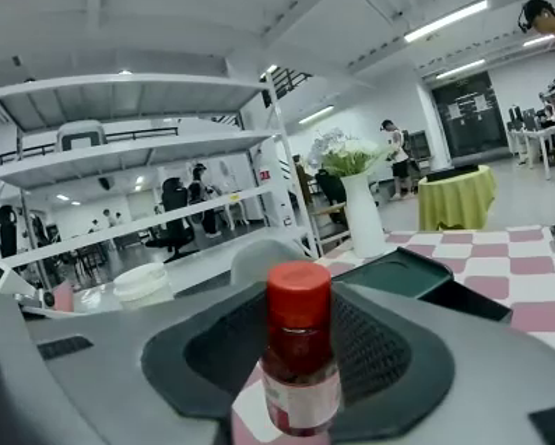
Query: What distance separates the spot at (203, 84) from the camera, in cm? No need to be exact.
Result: 131
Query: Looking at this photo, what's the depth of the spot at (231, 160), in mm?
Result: 4771
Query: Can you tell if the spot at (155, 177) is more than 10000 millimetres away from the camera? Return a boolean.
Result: False
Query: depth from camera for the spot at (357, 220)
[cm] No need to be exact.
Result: 56
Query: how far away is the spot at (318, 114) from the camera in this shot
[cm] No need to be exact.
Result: 487
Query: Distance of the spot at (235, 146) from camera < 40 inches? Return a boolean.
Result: False
